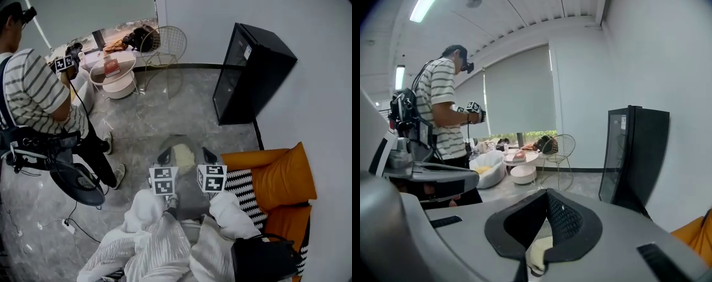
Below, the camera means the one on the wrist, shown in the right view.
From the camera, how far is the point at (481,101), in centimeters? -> Its depth is about 227.4 centimeters.
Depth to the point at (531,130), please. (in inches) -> Maybe 75.9 inches.
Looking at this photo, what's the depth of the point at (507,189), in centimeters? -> Looks like 140.8 centimeters.
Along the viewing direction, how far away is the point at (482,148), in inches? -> Around 88.4 inches.
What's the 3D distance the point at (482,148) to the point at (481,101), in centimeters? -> About 119.0 centimeters apart.
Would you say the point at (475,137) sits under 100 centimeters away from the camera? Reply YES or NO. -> NO
